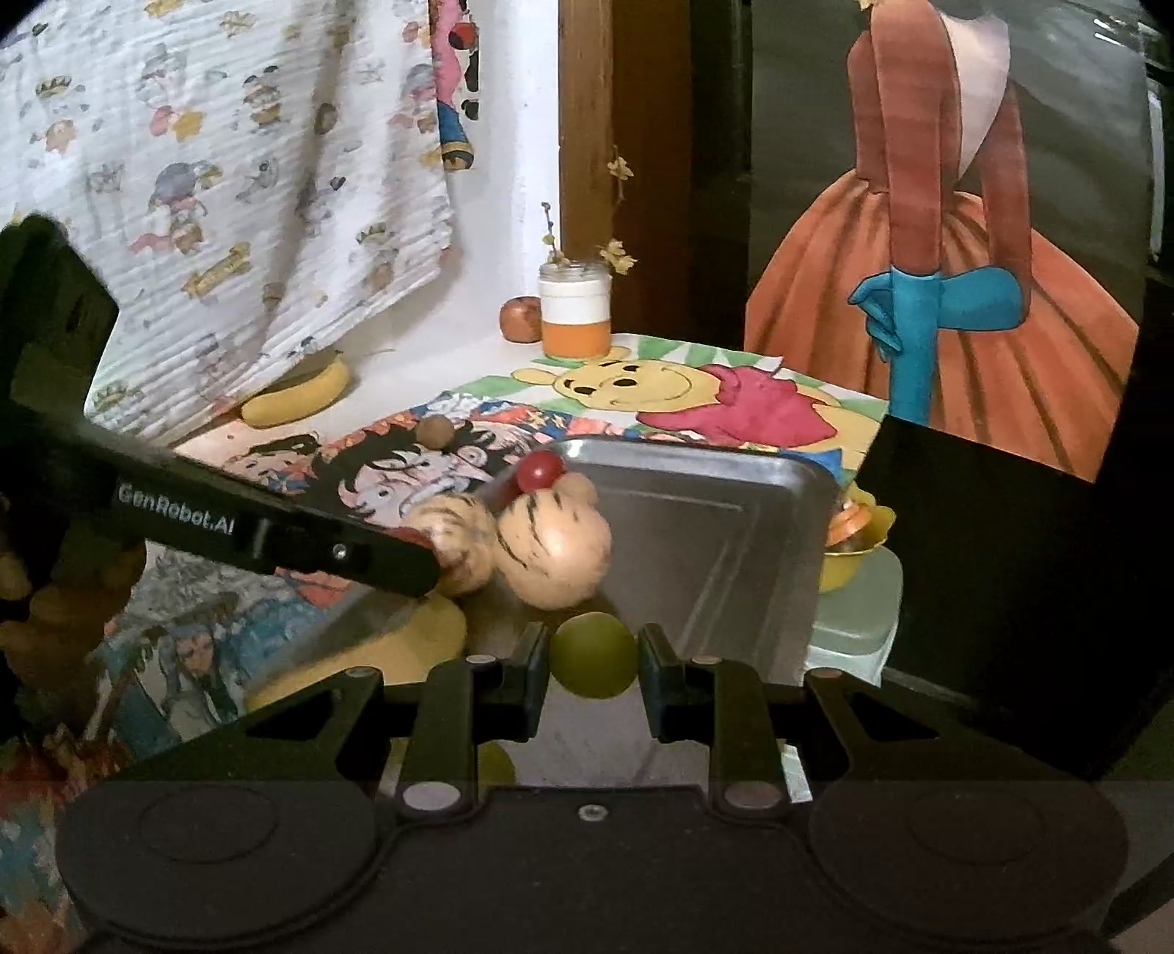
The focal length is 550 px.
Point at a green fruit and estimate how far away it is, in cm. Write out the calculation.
Pixel: (593, 647)
Edge pixels: (593, 612), (593, 698)
Span in pixels = 698 - 612 = 86 px
Real span ≈ 2.3 cm
Depth = focal length * real span / span in pixels = 550 * 2.3 / 86 = 14.7 cm
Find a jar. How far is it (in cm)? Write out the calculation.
Pixel: (572, 289)
Edge pixels: (541, 310), (610, 310)
Span in pixels = 610 - 541 = 69 px
Real span ≈ 7.6 cm
Depth = focal length * real span / span in pixels = 550 * 7.6 / 69 = 60.6 cm
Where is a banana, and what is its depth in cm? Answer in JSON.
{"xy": [295, 402], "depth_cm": 47.0}
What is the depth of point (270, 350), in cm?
44.9
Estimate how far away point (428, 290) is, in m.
0.602
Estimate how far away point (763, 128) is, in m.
0.618
